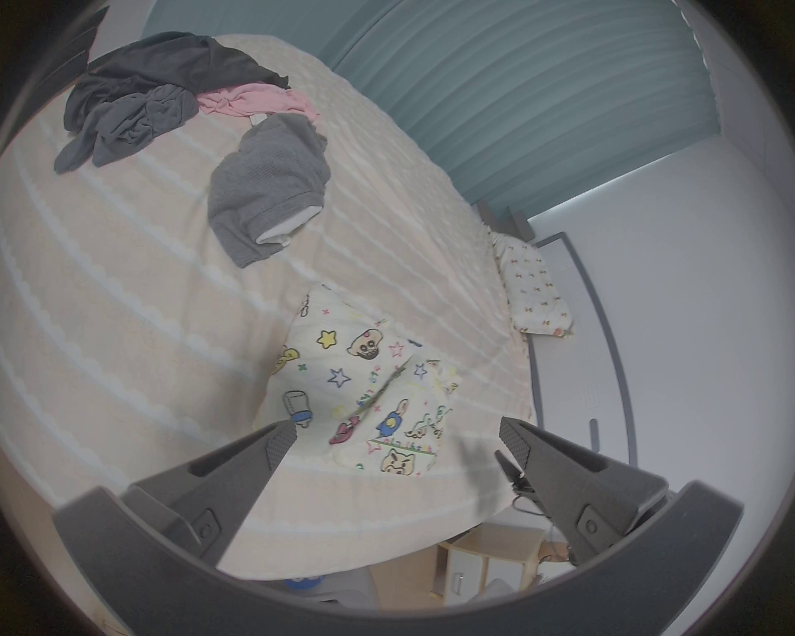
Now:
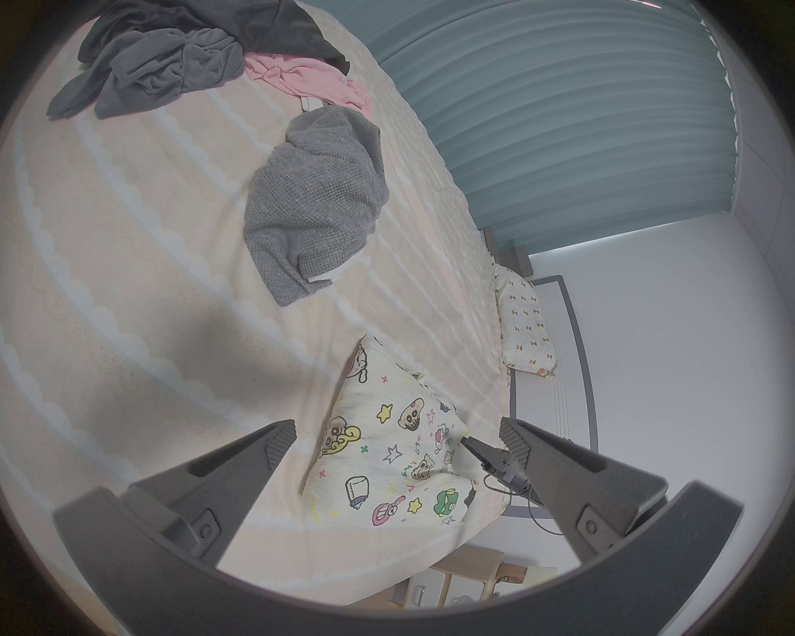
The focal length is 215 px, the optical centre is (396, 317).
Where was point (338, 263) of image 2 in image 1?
[274, 223]
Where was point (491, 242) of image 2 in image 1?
[486, 212]
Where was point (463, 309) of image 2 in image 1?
[447, 271]
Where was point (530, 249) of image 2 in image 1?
[528, 212]
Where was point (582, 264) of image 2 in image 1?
[583, 217]
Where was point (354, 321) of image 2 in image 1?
[309, 277]
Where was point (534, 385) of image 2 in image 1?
[555, 349]
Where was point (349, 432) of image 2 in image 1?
[287, 354]
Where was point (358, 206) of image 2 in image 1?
[287, 179]
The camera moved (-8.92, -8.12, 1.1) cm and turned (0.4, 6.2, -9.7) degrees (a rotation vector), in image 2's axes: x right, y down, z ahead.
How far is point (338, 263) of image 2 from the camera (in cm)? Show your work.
Match in image 1: (274, 223)
Lens distortion: too large to triangulate
Depth by eye: about 18.9 cm
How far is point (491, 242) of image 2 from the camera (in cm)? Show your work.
Match in image 1: (486, 212)
Lens distortion: too large to triangulate
Depth by eye: about 153.6 cm
